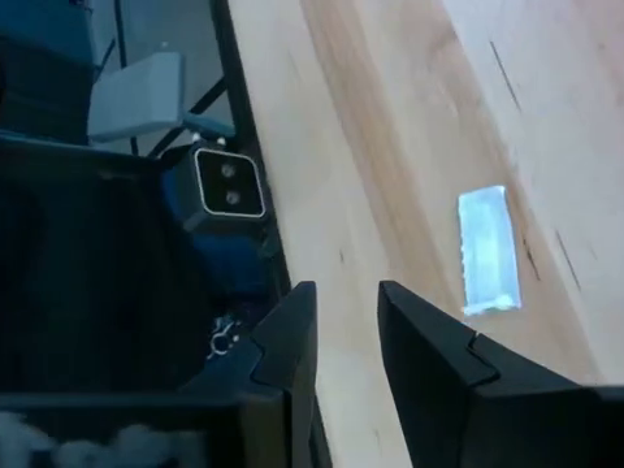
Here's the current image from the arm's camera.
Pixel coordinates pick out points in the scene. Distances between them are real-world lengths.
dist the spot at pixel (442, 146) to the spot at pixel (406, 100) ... 3.3 cm
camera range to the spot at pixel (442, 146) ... 19.8 cm
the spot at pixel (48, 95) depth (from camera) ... 238.0 cm
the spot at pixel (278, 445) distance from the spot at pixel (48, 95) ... 287.1 cm
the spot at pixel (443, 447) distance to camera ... 7.0 cm
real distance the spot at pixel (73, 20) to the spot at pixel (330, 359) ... 308.9 cm
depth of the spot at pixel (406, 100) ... 21.3 cm
